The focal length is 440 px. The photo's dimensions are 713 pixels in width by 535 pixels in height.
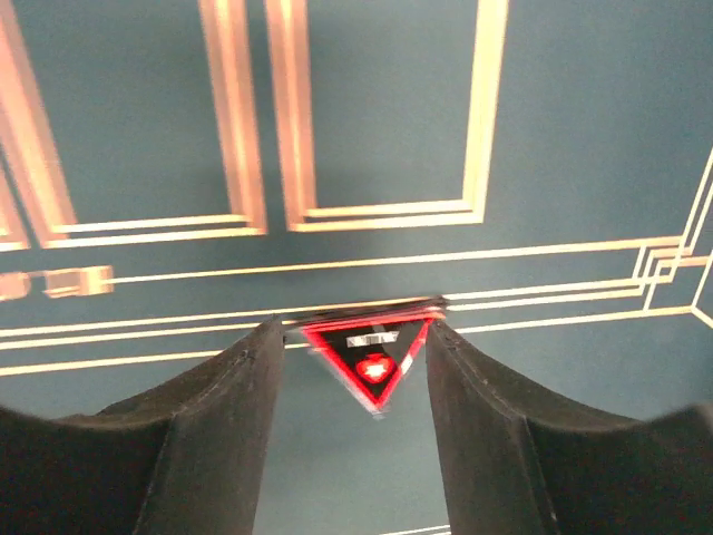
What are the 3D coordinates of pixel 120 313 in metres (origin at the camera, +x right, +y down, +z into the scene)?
(-0.099, 0.018, 0.182)

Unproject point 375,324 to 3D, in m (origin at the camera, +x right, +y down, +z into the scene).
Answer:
(0.008, 0.023, 0.194)

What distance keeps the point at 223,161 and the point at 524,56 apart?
0.384ft

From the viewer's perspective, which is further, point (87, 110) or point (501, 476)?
point (87, 110)

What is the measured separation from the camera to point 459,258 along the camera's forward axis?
0.192 meters

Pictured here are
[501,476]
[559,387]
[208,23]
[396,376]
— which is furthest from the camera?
[559,387]

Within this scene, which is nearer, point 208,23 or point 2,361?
point 208,23

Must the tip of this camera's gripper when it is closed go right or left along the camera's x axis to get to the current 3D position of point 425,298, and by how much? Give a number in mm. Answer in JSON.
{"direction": "right", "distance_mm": 32}

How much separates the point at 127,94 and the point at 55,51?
0.023 metres

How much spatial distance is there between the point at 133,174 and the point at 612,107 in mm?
186

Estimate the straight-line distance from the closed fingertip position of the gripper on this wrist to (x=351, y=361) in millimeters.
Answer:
56

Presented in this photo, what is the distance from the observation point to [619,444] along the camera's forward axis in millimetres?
44

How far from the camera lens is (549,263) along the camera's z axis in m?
0.200

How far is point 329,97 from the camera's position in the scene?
15.6 cm

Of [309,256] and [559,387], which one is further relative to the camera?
[559,387]

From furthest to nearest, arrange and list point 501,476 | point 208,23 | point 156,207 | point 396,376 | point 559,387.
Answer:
point 559,387
point 396,376
point 156,207
point 208,23
point 501,476

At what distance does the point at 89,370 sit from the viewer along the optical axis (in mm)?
192

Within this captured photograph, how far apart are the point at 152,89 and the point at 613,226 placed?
7.72 inches

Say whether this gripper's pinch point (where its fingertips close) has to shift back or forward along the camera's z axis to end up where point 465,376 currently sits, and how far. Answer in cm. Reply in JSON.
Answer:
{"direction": "back", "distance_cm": 5.2}

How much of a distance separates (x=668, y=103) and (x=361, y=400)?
187 millimetres

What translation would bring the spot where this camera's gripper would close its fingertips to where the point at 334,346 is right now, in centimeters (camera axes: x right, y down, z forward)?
(-0.9, 1.3, 4.7)

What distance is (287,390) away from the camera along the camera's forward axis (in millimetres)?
212

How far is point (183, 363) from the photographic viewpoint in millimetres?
197

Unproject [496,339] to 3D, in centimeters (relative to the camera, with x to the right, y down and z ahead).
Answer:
(6.9, 3.3, 21.5)

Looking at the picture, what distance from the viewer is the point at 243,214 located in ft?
0.560

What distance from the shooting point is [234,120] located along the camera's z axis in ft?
0.510
